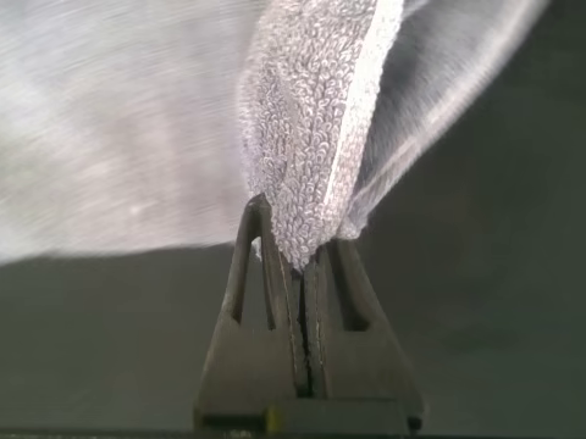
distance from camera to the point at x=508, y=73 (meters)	0.21
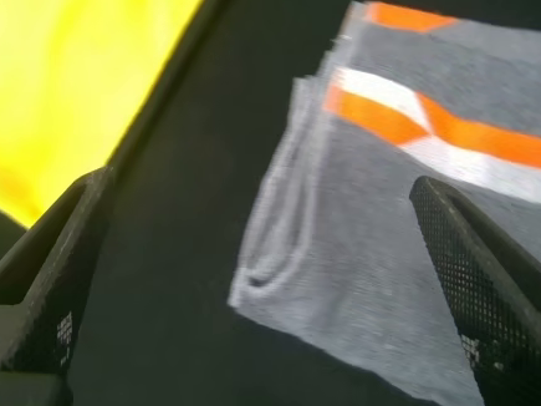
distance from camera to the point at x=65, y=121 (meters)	0.25
